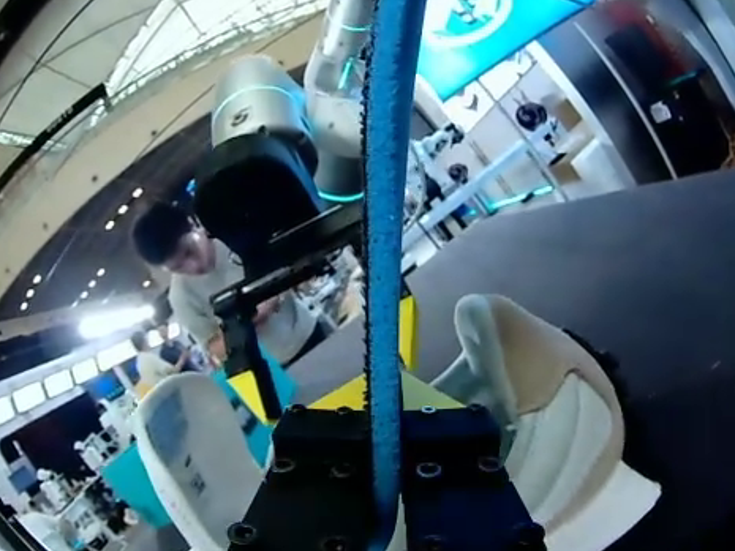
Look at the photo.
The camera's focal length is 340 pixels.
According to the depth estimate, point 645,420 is 11.7 centimeters from the camera.
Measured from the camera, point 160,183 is 554.9 centimeters away.
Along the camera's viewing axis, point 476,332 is 11.7 centimeters out.
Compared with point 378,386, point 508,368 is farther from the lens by 3.4 centimeters.
